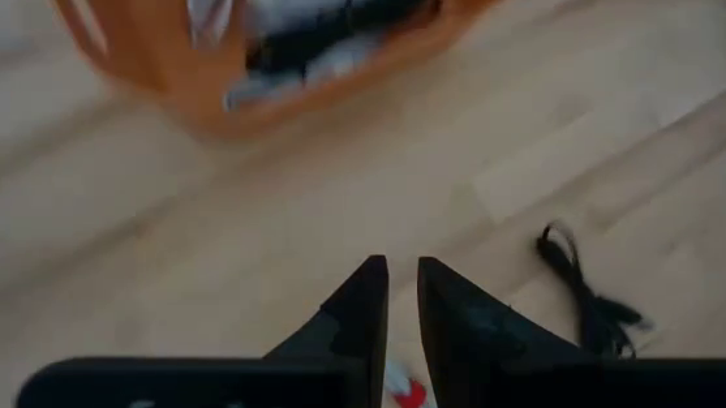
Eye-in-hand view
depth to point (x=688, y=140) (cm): 38.5
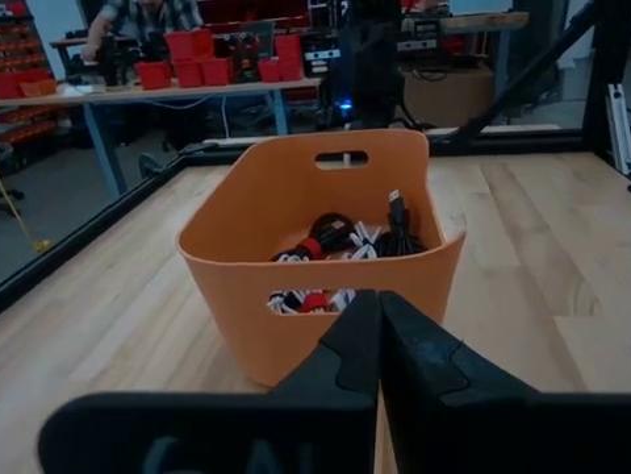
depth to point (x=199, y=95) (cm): 230.1
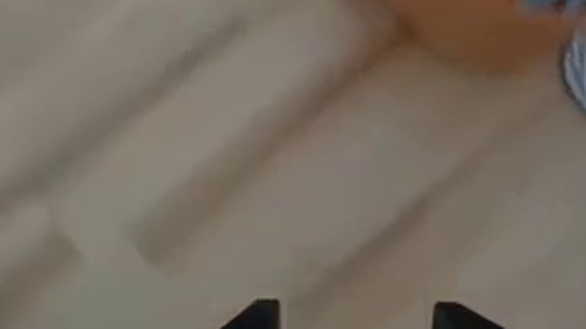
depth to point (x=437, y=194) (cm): 34.2
